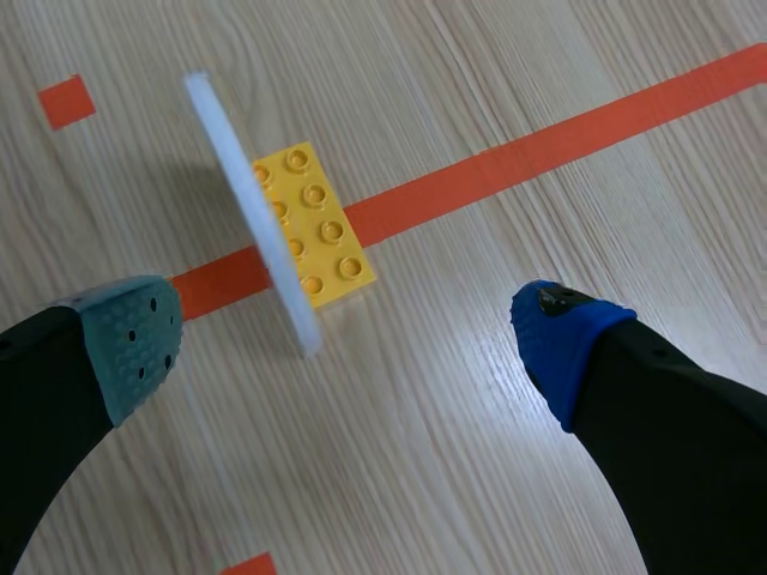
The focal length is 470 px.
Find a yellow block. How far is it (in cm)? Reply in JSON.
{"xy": [333, 268], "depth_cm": 18.2}
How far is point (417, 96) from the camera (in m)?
0.221
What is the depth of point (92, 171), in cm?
20.2
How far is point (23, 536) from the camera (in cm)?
7.7
